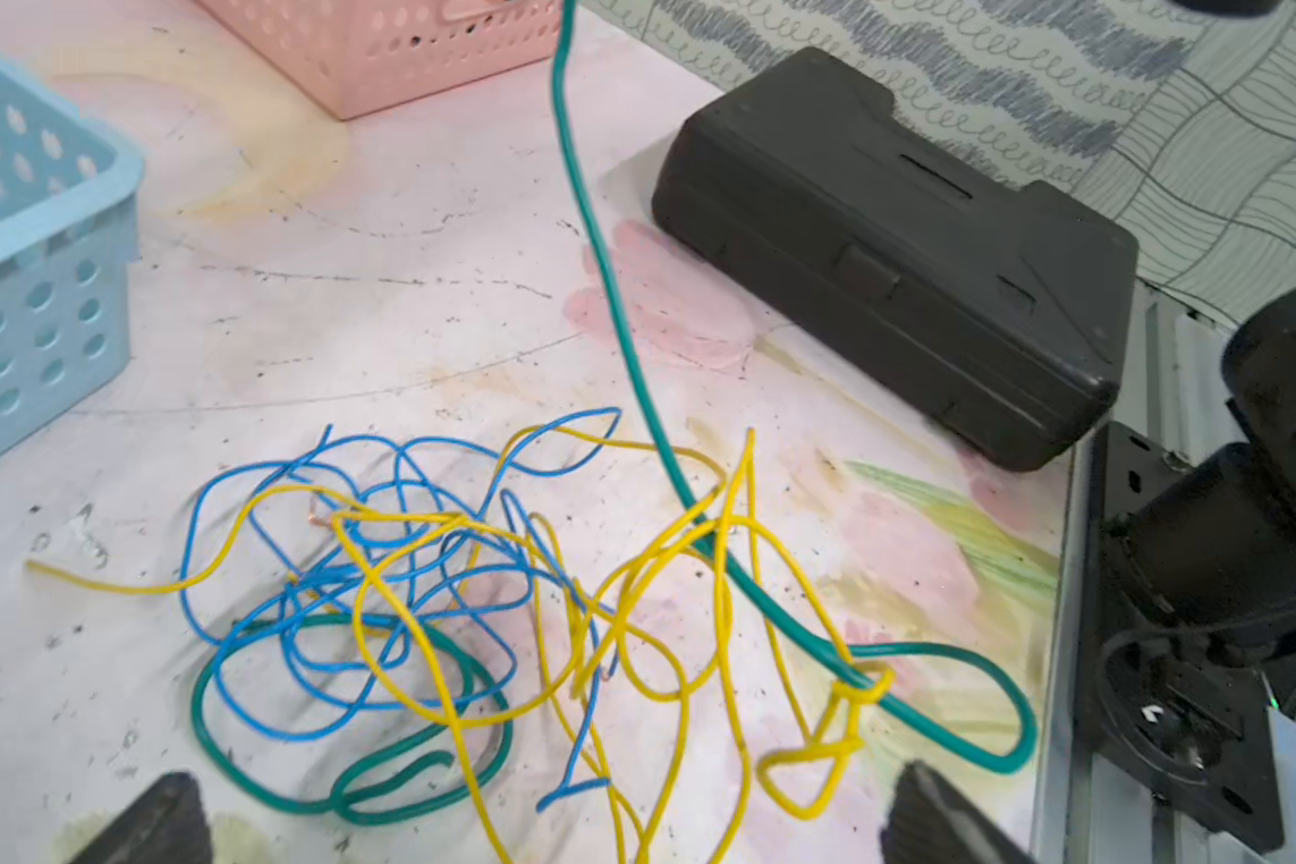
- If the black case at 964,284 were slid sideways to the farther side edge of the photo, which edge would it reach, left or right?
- left
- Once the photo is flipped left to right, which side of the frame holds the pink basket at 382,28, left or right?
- right
